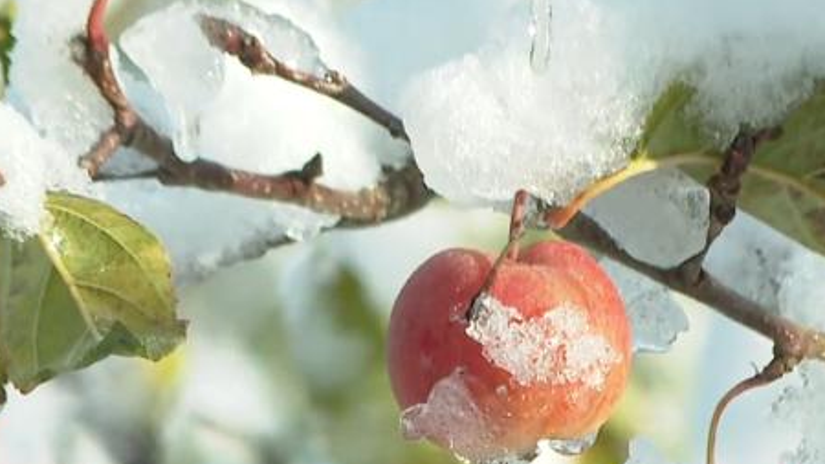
Can you tell whether the unripe apple at pixel [508, 351] is broader than 0.02 m?
yep
How far away does the unripe apple at pixel [508, 351] sit from the point where this was shot in metres? Leave out the unit.
0.519
What is the distance between the camera and the twig at pixel [103, 57] in metres? Leave out the unit.
0.534
